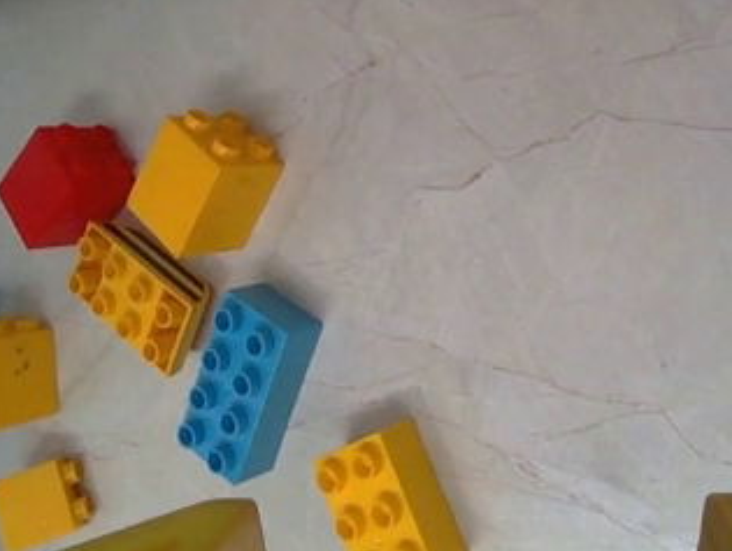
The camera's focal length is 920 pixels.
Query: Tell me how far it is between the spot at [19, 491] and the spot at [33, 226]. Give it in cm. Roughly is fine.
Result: 12 centimeters or so.
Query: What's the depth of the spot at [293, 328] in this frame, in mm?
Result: Roughly 316 millimeters.
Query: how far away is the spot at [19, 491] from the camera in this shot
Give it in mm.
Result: Somewhere near 407 millimeters.
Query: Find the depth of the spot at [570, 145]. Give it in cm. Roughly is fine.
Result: It's roughly 26 centimeters from the lens.
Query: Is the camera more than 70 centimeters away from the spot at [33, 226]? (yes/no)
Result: No.
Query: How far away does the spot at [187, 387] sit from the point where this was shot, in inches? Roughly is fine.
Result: It's roughly 15 inches from the lens.
